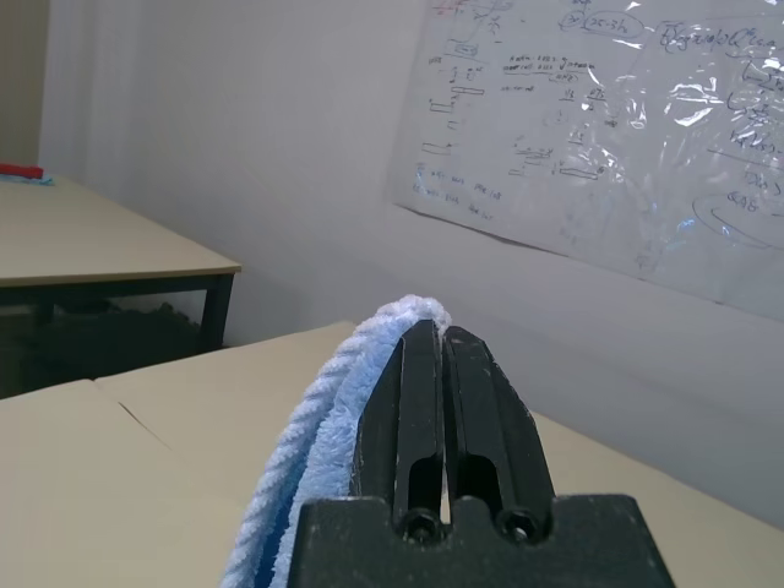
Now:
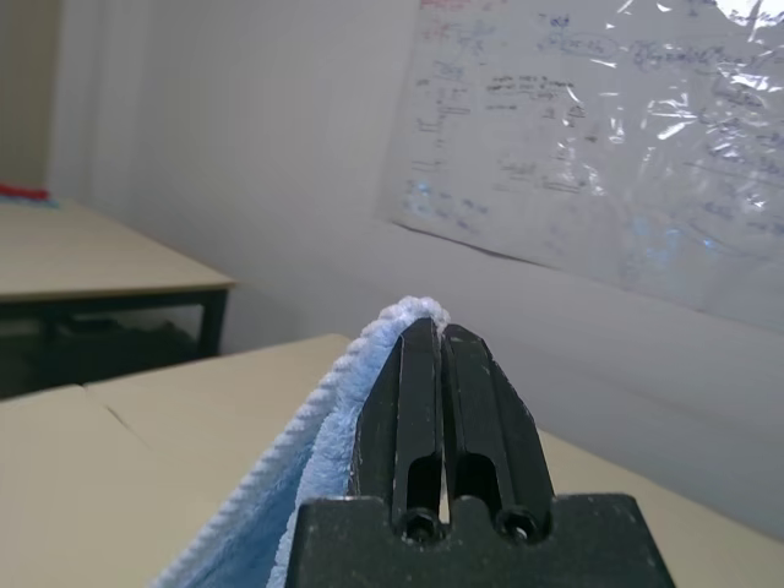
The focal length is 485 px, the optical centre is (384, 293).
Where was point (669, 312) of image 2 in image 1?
[686, 304]
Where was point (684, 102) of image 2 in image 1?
[711, 86]
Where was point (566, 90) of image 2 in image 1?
[587, 71]
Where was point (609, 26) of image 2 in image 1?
[634, 4]
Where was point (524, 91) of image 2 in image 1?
[543, 72]
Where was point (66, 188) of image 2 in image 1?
[60, 165]
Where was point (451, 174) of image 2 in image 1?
[463, 157]
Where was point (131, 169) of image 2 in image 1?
[127, 146]
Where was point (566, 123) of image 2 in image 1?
[586, 106]
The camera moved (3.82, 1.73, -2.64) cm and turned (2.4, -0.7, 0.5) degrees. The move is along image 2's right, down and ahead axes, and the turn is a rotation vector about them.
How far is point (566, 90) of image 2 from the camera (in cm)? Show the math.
Same point in image 1: (587, 71)
Lens distortion: small
With the camera's turn undone = (587, 71) rotated by (-2.4, 0.7, -0.5) degrees = (588, 92)
Disparity in x = 588 - 566 = 22 px
Pixels from centre = 588 - 384 = 204 px
Depth = (focal length · move right - pixels from centre · move ahead) / disparity = (485 · 3.82 - 204 · (-2.64)) / 22 = (1852.7 - (-538.56)) / 22 = 2391.26 / 22 = 108.7 cm
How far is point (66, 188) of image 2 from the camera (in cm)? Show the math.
Same point in image 1: (60, 165)
Lens distortion: small
With the camera's turn undone = (60, 165) rotated by (-2.4, 0.7, -0.5) degrees = (71, 190)
Disparity in x = 71 - 66 = 5 px, too small to triangulate
Depth by eye ≈ 212.0 cm
